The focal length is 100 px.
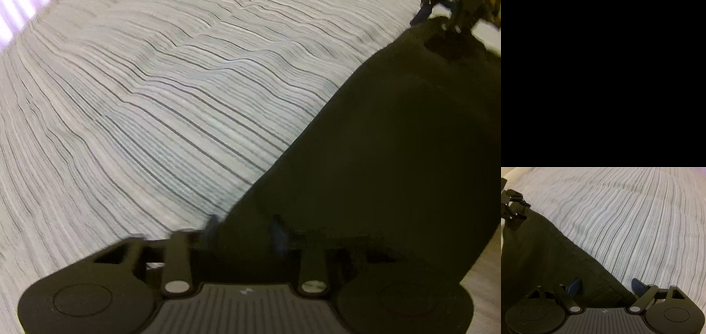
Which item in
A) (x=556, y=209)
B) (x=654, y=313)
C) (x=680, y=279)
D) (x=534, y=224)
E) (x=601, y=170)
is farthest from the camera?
(x=601, y=170)

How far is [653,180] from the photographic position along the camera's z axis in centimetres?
24.0

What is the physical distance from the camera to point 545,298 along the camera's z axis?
6.0cm

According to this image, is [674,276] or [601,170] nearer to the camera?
[674,276]

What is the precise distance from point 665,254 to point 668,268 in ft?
0.08

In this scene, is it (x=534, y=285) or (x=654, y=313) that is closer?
(x=654, y=313)

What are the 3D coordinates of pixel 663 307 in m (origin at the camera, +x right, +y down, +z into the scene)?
(0.039, 0.037, 0.050)

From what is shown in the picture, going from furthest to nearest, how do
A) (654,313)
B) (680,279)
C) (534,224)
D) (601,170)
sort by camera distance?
(601,170) > (534,224) > (680,279) > (654,313)

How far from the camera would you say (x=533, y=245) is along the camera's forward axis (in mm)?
171

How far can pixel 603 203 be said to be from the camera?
0.705 ft

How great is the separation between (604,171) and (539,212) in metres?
0.26

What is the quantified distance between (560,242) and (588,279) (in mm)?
80

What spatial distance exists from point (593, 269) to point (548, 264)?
0.09m

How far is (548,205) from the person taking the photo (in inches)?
9.79

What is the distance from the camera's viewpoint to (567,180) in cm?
29.9

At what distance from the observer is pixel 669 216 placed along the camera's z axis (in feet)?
0.59

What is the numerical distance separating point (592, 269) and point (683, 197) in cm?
31.6

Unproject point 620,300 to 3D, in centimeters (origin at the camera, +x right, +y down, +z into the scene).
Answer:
(2.3, 6.4, 11.9)

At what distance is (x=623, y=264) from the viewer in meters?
0.16

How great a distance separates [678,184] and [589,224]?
0.34 meters

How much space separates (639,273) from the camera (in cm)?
14.6

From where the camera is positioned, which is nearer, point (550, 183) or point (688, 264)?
point (688, 264)

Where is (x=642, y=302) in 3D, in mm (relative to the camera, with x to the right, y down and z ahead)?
(27, 37, 62)
